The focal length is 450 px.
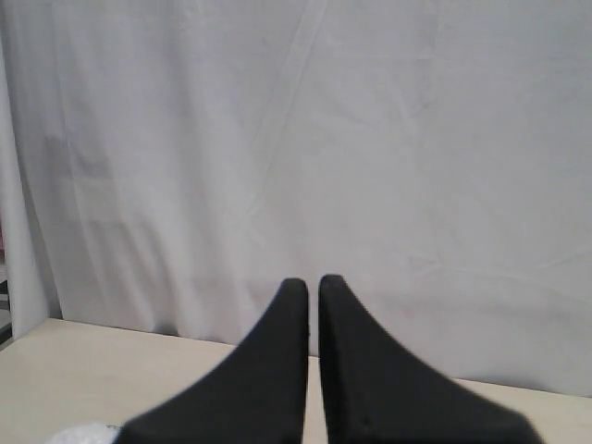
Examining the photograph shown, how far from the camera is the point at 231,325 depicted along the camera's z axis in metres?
0.764

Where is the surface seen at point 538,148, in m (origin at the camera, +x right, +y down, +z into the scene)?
(0.284, -0.066, 0.536)

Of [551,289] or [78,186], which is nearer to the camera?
[551,289]

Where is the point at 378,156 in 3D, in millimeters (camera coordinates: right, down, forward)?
(109, -63, 590)

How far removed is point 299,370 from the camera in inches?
3.04

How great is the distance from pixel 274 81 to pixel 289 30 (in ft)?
0.212

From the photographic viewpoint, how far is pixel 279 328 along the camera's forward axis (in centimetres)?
8.7

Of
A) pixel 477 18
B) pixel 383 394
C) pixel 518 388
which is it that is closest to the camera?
pixel 383 394

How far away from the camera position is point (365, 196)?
61.5 cm

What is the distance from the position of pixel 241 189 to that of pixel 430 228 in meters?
0.268

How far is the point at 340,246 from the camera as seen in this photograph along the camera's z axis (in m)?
0.653

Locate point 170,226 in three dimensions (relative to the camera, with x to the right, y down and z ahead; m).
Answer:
(-0.196, 0.033, 0.721)

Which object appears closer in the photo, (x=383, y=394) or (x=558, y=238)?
(x=383, y=394)

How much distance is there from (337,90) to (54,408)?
1.954 feet

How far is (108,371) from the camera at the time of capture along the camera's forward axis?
728mm

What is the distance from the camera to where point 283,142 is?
619mm

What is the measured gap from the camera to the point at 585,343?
1.985 feet

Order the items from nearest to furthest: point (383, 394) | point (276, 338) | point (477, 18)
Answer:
point (383, 394)
point (276, 338)
point (477, 18)

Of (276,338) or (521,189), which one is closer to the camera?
(276,338)

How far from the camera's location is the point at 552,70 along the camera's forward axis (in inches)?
19.82

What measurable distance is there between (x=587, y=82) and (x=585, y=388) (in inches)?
16.30

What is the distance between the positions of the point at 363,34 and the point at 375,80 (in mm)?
55

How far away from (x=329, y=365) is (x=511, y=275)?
58.0 cm
